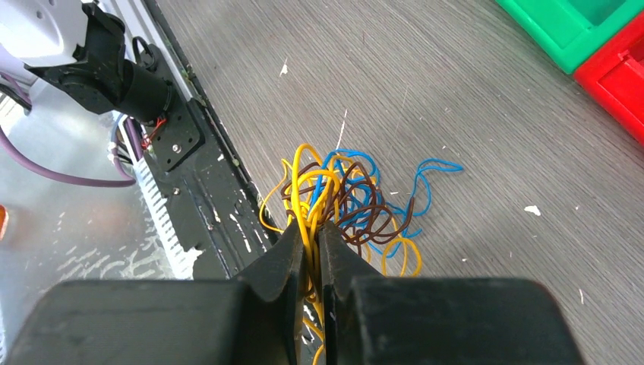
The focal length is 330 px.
Estimate the distance between the camera and pixel 203,147. Round it. 40 cm.
Estimate the distance between the camera and pixel 497,125. Round it. 27 cm.
Estimate the distance between the camera and pixel 283,284. Round it. 7 cm.
